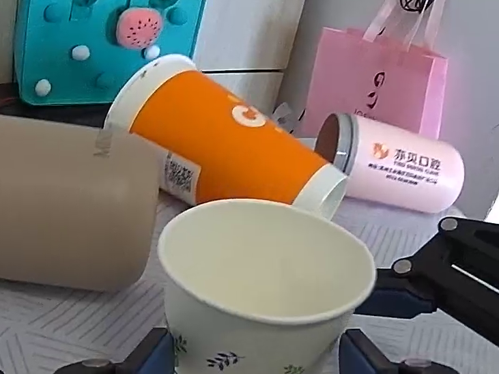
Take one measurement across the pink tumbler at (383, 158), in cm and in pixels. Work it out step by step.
Physical size ≈ 6.1 cm
Endpoints: (370, 202), (394, 126)
Apparent size = sqrt((394 - 370)^2 + (202 - 126)^2) = 80 px
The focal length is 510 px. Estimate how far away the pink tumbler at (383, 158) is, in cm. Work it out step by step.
Distance = focal length * physical size / apparent size = 510 * 6.1 / 80 = 38.9 cm
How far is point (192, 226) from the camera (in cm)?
16.3
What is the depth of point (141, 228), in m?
0.22
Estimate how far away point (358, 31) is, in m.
1.05
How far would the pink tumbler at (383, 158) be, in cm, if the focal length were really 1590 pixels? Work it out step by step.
Distance = focal length * physical size / apparent size = 1590 * 6.1 / 80 = 121.2 cm
